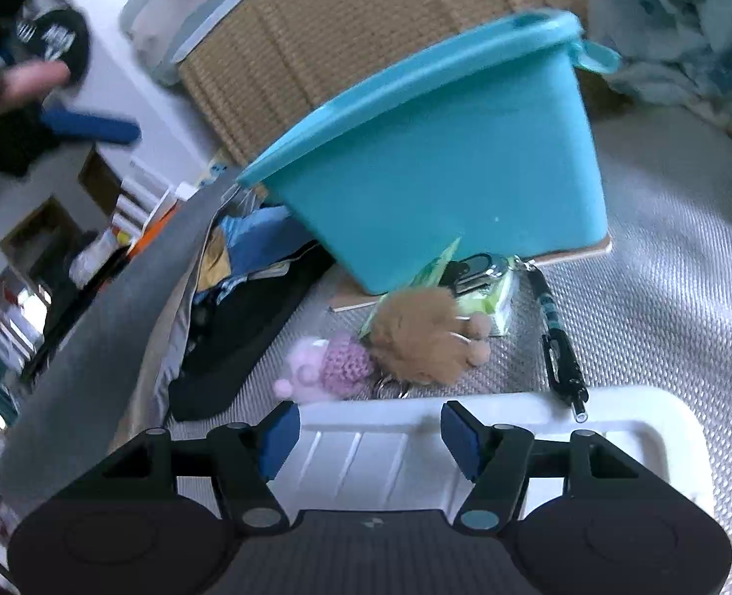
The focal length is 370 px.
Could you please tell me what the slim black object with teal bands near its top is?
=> It appears to be a pen.
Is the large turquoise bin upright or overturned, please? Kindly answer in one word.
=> Upright
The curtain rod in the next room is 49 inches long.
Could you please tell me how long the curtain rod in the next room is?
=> 49 inches
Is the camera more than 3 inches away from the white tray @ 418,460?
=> yes
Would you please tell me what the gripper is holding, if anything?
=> The gripper isn't holding anything.
